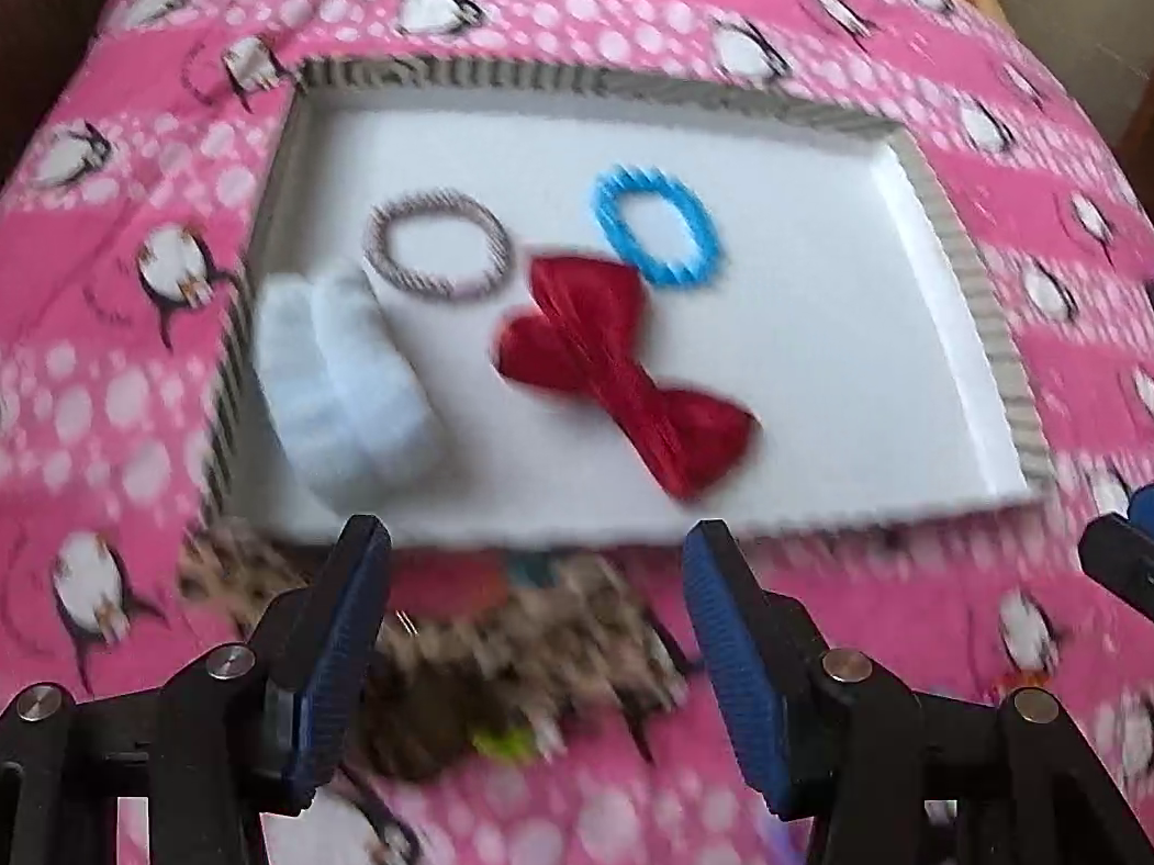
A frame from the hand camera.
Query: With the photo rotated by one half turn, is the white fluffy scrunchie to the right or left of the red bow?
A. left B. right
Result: B
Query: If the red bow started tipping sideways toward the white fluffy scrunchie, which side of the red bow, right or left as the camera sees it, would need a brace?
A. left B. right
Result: A
